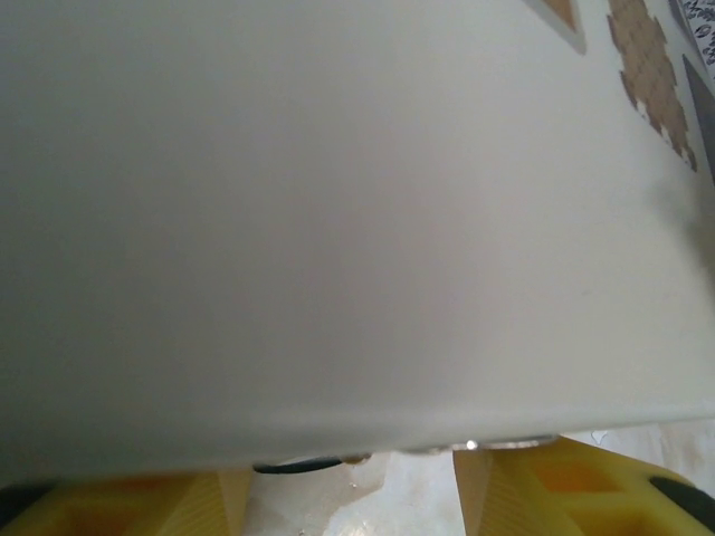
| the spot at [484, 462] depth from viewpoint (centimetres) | 7.3 |
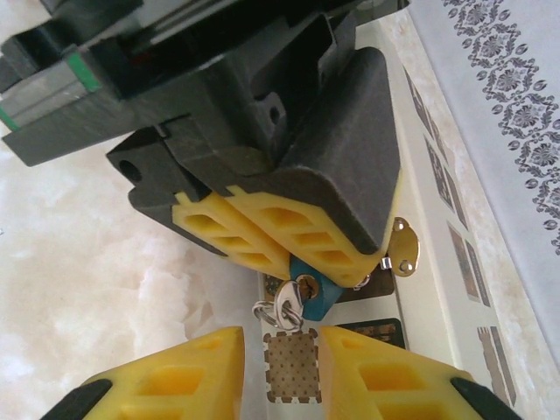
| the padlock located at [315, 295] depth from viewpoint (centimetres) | 10.6 |
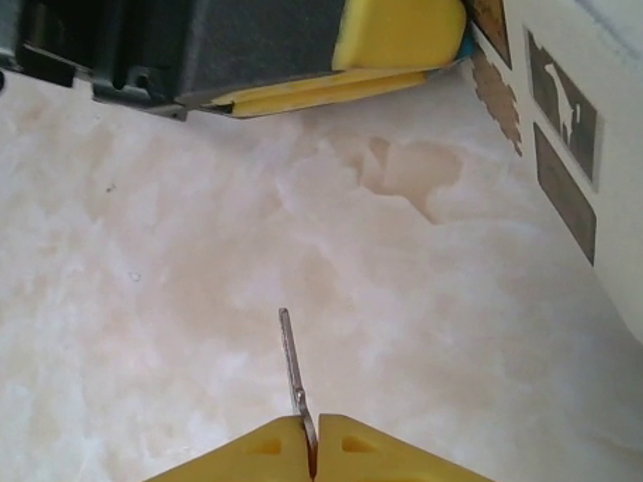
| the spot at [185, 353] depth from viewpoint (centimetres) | 21.4 |
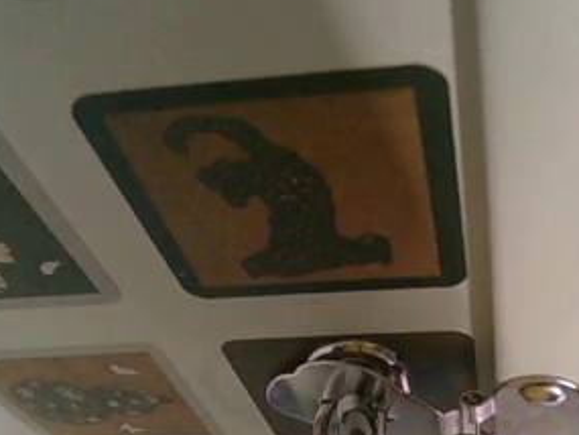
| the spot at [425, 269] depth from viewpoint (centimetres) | 7.1 |
